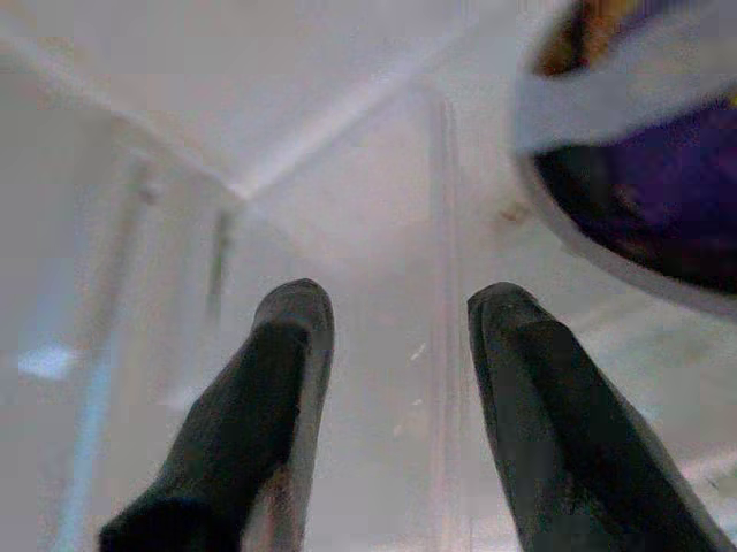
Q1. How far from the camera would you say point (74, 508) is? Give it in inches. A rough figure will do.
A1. About 8 inches.

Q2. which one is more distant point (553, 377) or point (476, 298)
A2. Point (476, 298).

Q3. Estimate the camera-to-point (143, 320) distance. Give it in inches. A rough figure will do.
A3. About 11 inches.

